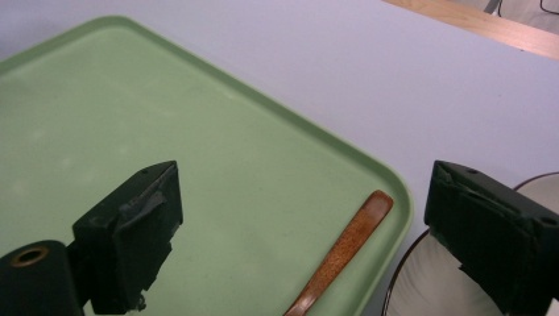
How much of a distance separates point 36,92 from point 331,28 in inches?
12.00

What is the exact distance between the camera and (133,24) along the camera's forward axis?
316mm

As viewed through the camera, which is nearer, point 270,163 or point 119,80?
point 270,163

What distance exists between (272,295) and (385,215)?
0.089m

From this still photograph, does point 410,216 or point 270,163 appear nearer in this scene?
point 410,216

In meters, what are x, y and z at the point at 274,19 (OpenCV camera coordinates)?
(-0.004, -0.165, 0.335)

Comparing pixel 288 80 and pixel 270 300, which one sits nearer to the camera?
pixel 270 300

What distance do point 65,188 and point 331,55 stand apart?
0.860 feet

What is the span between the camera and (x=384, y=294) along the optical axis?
165 millimetres

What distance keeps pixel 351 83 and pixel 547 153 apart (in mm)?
166

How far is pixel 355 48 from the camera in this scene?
0.993 ft

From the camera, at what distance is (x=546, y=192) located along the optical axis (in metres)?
0.137

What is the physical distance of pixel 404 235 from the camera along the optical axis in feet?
0.575

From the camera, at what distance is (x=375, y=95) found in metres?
0.263

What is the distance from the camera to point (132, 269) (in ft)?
0.211

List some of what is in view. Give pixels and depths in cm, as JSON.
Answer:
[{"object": "handle", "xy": [342, 253], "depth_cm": 17.4}]

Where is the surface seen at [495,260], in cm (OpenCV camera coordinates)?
(5.3, 2.5, 7.0)

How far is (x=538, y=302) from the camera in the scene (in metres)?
0.063
